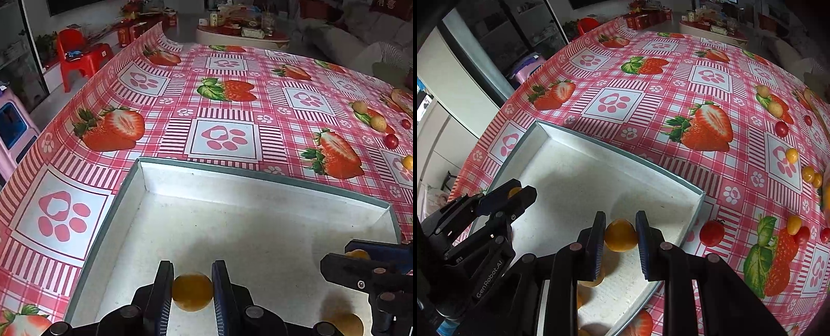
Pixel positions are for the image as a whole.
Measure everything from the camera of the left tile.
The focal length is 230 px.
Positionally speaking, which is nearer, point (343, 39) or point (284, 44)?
point (284, 44)

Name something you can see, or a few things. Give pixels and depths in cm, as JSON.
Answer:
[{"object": "white tray", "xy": [228, 184], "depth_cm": 16.7}, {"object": "orange fruit", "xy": [192, 292], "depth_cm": 9.6}, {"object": "pink stool", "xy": [6, 126], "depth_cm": 87.3}]

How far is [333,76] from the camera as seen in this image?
43.4cm

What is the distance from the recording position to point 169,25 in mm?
3210

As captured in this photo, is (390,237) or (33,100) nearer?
(390,237)

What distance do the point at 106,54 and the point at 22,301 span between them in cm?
196.5

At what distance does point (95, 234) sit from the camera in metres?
0.158

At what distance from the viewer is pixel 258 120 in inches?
10.71

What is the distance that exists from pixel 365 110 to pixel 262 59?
23.7 cm

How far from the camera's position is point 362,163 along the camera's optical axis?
22.9 centimetres

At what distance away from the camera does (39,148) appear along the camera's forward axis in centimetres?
15.5

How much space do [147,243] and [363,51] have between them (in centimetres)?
183.8

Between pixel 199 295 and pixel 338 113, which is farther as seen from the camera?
pixel 338 113

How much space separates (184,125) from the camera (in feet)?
0.854

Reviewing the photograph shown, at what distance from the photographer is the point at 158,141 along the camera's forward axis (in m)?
0.239

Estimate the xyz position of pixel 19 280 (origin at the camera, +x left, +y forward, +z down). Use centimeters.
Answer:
(13.2, 11.0, 7.3)

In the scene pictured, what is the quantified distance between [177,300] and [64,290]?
91mm

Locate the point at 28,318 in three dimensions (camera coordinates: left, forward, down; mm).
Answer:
(122, 98, 96)
